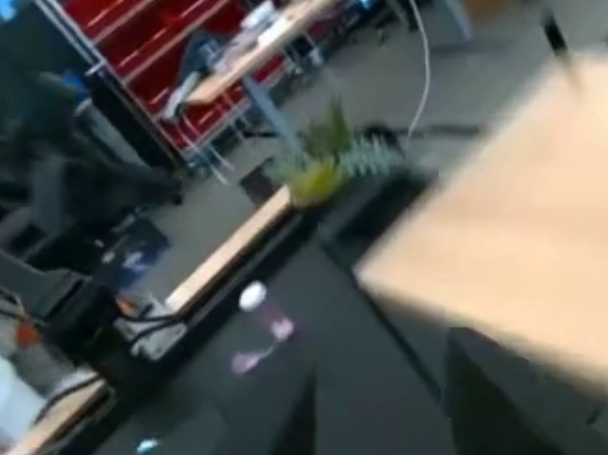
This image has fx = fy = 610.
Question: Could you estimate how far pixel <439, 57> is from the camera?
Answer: 3.57 meters

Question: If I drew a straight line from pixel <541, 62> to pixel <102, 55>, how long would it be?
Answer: 2.99 meters

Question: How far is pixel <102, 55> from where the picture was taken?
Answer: 4.34 meters

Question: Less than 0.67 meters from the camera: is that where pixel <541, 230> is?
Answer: Yes

